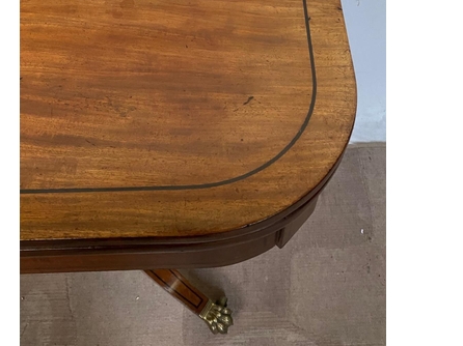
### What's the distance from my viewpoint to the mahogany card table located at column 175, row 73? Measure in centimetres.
Depth: 95.6 centimetres.

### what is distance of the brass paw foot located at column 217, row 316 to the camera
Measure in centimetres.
Close to 148.8 centimetres.

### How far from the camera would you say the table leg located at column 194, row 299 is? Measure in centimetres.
It's roughly 148.2 centimetres from the lens.

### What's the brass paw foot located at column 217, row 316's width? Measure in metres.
0.057 metres, roughly.

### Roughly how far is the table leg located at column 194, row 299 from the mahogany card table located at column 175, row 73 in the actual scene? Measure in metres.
I'd say 0.669 metres.

